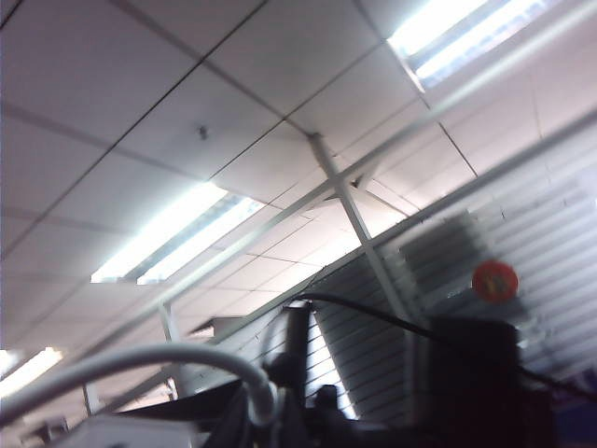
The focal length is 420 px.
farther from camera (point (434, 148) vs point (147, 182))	Point (434, 148).
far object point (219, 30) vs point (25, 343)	Point (25, 343).
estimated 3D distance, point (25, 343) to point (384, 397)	8.6 feet.
